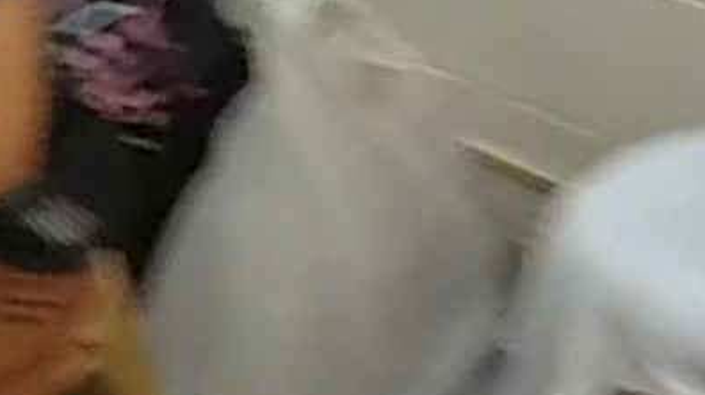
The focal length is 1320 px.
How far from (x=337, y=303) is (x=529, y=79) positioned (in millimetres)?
398

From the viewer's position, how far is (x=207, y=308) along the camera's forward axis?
1558mm

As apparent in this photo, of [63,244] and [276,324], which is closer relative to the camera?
[63,244]

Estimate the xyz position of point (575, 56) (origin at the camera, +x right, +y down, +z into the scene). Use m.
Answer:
(0.264, -0.167, 1.576)

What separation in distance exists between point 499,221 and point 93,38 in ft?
1.77

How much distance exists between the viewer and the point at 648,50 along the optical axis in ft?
4.83

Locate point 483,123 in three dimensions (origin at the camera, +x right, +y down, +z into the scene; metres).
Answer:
(0.149, -0.084, 1.514)

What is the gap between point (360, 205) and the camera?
4.640 feet

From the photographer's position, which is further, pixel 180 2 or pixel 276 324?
pixel 180 2

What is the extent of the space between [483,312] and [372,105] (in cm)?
31.5

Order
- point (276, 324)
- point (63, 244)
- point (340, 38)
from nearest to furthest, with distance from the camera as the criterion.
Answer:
point (63, 244) < point (340, 38) < point (276, 324)

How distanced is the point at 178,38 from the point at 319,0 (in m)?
0.43

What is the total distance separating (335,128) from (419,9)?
342 mm

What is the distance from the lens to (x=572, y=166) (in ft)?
5.06

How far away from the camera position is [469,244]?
1543mm

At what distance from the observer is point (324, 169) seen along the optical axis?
4.560 ft

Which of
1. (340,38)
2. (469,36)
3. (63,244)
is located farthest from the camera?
(469,36)

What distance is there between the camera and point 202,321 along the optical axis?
1.57 metres

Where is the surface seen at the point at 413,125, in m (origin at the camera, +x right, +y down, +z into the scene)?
(0.066, -0.078, 1.430)

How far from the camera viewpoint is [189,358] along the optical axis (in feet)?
5.24

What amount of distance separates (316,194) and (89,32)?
1.314 feet

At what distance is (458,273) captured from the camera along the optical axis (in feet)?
5.08

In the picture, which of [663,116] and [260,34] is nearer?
[260,34]
